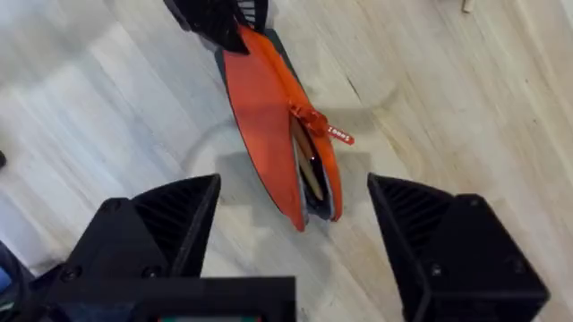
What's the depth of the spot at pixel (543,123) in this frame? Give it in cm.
Roughly 43.0 centimetres from the viewpoint.
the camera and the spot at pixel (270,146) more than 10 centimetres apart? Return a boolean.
true
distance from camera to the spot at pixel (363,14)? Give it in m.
I'd say 0.389 metres.
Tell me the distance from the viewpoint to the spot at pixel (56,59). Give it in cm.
Looks like 36.4 centimetres.
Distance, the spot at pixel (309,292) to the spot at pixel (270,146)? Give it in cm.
~22.1 centimetres
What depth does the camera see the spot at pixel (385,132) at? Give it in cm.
Depth: 41.2 centimetres.
